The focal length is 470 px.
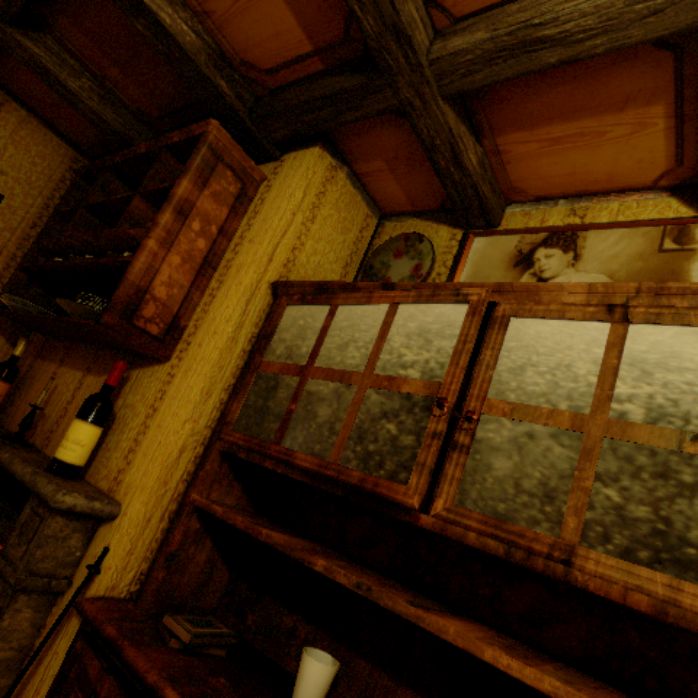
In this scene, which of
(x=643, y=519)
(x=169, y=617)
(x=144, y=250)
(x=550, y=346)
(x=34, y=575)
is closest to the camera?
(x=643, y=519)

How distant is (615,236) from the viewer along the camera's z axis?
67.0 inches

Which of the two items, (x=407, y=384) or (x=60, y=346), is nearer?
(x=407, y=384)

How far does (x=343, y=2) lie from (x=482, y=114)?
58 centimetres

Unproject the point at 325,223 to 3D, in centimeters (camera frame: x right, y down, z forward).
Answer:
(-11, -55, 210)

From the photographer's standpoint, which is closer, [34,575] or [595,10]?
[595,10]

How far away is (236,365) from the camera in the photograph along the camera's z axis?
1788 millimetres

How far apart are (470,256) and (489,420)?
1051 millimetres

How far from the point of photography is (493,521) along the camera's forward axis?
1.02 m

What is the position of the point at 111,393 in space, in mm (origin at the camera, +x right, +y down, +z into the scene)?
(-923, 176, 1785)

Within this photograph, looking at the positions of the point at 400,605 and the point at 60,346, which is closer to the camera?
the point at 400,605

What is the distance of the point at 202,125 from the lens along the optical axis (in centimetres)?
194

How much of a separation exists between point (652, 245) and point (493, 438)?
3.33 ft

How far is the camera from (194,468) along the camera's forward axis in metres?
1.68

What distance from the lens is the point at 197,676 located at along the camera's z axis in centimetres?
118

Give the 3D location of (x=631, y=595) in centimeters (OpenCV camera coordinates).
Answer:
(52, 45, 84)

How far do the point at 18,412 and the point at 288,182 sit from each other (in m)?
1.85

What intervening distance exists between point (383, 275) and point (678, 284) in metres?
1.35

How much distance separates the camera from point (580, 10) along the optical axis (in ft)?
3.96

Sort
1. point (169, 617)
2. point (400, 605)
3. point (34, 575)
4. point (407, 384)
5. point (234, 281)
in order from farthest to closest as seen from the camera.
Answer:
point (234, 281), point (34, 575), point (169, 617), point (407, 384), point (400, 605)

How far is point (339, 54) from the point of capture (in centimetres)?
170

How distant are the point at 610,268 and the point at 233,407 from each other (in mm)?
1419

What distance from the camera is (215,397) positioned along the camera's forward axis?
173cm
